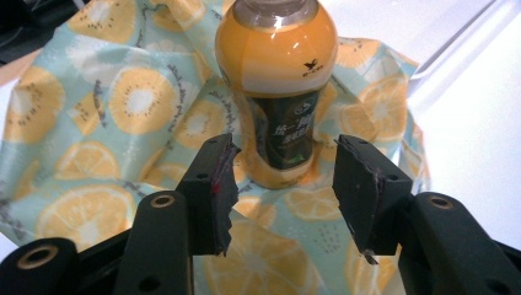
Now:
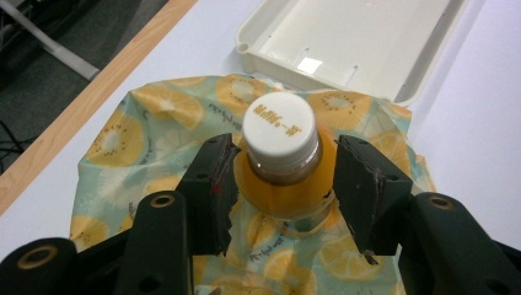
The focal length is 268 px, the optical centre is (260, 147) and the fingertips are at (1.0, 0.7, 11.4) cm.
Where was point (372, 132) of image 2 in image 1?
[374, 77]
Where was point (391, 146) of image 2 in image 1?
[390, 90]
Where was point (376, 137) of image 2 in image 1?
[377, 82]
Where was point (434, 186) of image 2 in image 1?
[428, 169]
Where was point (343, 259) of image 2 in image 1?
[310, 202]
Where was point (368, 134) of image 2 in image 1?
[368, 78]
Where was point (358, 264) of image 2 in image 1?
[325, 206]
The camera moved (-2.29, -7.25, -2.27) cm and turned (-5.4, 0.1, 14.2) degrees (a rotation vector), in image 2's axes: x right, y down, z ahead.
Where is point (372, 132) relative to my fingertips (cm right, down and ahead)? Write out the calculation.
Match in image 1: (374, 77)
Lens distortion: small
Without the rotation = (374, 77) rotated by (5.4, -0.1, -14.2) degrees = (353, 22)
Disparity in y = 22 − 132 = -110 px
Pixels from centre = 22 − 147 = -125 px
Depth = (focal length × move down − pixels from centre × move ahead) / disparity = (268 × (-7.25) − (-125) × (-2.27)) / (-110) = (-1943 − 283.75) / (-110) = -2226.75 / (-110) = 20.2 cm
Right of the camera = (x − centre x) × depth / focal length = (372 − 260) × 20.2 / 268 = 8.4 cm
Down from the camera = (y − centre y) × depth / focal length = (132 − 147) × 20.2 / 268 = -1.1 cm
Offset = (right, down, depth) − fingertips = (8.4, -1.1, 20.2) − (1.0, 0.7, 11.4) = (7.4, -1.8, 8.8) cm
Is that point where the fingertips would close? no
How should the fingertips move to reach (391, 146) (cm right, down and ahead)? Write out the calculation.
Match in image 1: (390, 90)
Lens distortion: small
Without the rotation = (390, 90) rotated by (5.4, -0.1, -14.2) degrees = (372, 32)
Disparity in y = 32 − 146 = -114 px
Pixels from centre = 32 − 147 = -115 px
Depth = (focal length × move down − pixels from centre × move ahead) / disparity = (268 × (-7.25) − (-115) × (-2.27)) / (-114) = (-1943 − 261.05) / (-114) = -2204.05 / (-114) = 19.3 cm
Right of the camera = (x − centre x) × depth / focal length = (391 − 260) × 19.3 / 268 = 9.4 cm
Down from the camera = (y − centre y) × depth / focal length = (146 − 147) × 19.3 / 268 = -0.1 cm
Offset = (right, down, depth) − fingertips = (9.4, -0.1, 19.3) − (1.0, 0.7, 11.4) = (8.4, -0.8, 7.9) cm
Is that point where the fingertips would close? no
